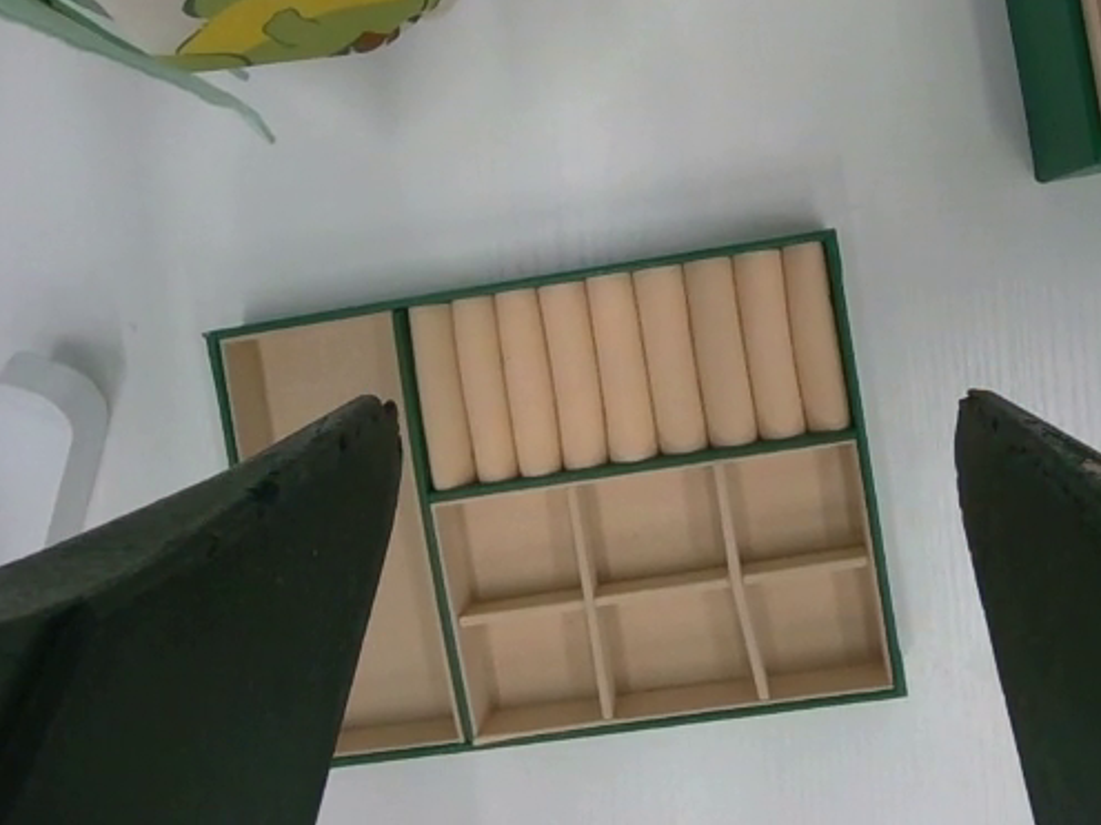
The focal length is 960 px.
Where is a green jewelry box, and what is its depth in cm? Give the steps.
Location: (633, 571)
Endpoints: (521, 282), (590, 733)
Span in pixels = sqrt((590 - 521)^2 + (733 - 282)^2) = 456 px
Physical span ≈ 15.3 cm
Depth = focal length * physical span / span in pixels = 960 * 15.3 / 456 = 32.2 cm
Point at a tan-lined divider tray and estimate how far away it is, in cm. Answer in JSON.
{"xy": [300, 371], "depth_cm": 34.1}
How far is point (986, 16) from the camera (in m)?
0.326
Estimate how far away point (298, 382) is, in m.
0.341
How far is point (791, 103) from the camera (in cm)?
33.1
